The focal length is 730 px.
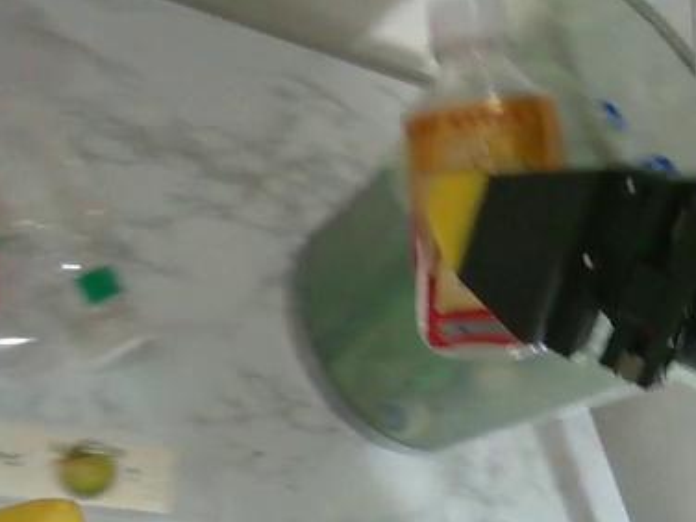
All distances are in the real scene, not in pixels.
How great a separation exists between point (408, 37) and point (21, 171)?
0.479 meters

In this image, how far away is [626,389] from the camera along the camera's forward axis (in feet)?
1.389

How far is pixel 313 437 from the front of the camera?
0.507 metres

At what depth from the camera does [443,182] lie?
0.252 m

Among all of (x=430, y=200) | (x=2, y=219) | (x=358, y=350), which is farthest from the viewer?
(x=358, y=350)

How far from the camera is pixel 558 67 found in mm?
346

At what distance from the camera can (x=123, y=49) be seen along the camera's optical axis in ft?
1.879

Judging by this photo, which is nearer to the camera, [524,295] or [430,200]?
[524,295]

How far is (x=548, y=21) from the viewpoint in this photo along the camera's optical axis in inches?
14.17

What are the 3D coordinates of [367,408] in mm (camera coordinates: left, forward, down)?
(-14, 501, 103)

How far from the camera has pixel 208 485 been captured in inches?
17.35

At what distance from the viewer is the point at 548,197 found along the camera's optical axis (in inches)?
8.61

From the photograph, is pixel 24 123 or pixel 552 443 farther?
pixel 552 443

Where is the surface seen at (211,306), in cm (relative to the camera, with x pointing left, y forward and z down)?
(9.3, 50.8, 3.2)

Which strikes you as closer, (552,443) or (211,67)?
(211,67)

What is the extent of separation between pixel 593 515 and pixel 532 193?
1.778 ft

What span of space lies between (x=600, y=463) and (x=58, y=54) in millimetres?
603

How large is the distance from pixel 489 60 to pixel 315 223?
13.68 inches

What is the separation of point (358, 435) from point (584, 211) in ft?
1.166

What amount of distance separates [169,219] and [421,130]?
0.294m

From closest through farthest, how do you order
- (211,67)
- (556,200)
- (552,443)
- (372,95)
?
(556,200) → (211,67) → (552,443) → (372,95)

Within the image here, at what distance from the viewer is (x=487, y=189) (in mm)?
232

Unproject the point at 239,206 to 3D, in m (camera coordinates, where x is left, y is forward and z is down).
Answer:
(0.082, 0.569, -0.041)
